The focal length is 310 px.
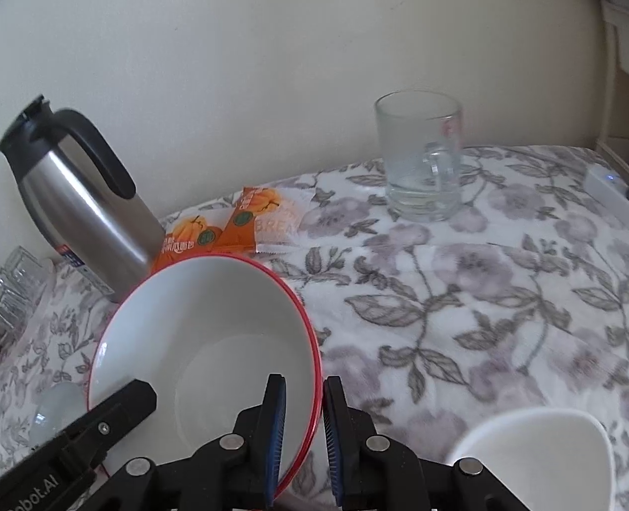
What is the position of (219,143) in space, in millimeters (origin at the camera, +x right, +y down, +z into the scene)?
(-129, -161, 396)

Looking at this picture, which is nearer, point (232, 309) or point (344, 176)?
point (232, 309)

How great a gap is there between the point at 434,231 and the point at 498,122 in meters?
0.26

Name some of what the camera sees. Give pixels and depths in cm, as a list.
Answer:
- floral tablecloth (519, 300): 21.0 cm

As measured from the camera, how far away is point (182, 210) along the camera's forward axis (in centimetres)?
44.0

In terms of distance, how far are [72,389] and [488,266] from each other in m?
0.40

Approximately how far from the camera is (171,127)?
1.210ft

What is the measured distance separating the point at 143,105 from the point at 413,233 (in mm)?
379

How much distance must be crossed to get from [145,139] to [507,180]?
479 millimetres

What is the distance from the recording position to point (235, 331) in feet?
0.52

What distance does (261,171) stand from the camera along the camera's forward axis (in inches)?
17.03

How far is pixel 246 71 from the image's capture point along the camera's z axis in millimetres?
330

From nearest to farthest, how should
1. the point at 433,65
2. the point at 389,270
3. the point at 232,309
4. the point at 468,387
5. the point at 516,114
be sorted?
the point at 232,309 < the point at 468,387 < the point at 389,270 < the point at 433,65 < the point at 516,114

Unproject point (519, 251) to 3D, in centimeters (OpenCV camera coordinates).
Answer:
(18.9, -1.2, 23.8)

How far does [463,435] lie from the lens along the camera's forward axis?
158 millimetres

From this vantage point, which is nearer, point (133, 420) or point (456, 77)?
point (133, 420)

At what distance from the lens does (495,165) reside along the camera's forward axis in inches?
13.10

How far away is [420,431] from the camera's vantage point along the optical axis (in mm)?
170
